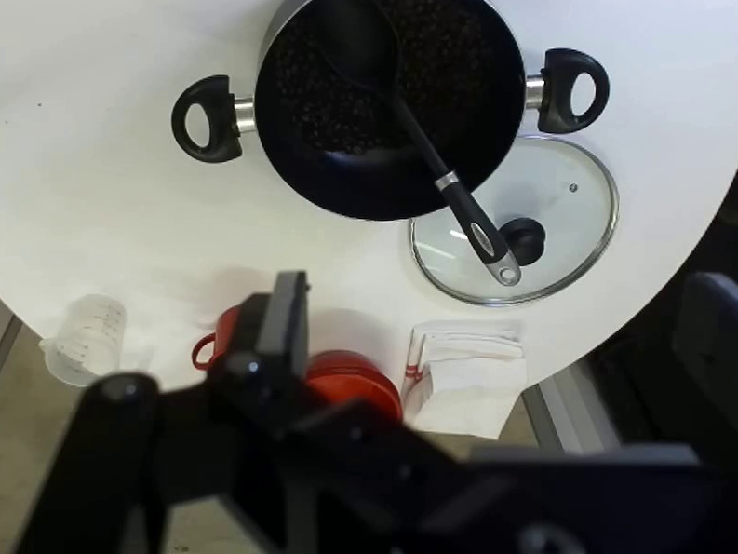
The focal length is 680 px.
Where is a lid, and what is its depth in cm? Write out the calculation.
Position in the image: (545, 196)
Endpoints: (441, 290), (602, 165)
Size in pixels = √((602 − 441)² + (290 − 165)²) = 204 px
Actual size ≈ 24.2 cm
Depth = focal length × actual size ÷ size in pixels = 680 × 24.2 ÷ 204 = 80.7 cm
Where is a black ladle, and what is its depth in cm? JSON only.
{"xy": [355, 33], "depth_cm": 65.7}
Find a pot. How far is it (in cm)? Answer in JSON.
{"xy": [368, 180], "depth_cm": 73.8}
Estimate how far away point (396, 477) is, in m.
0.09
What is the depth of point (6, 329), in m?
1.20
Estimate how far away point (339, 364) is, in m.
0.89
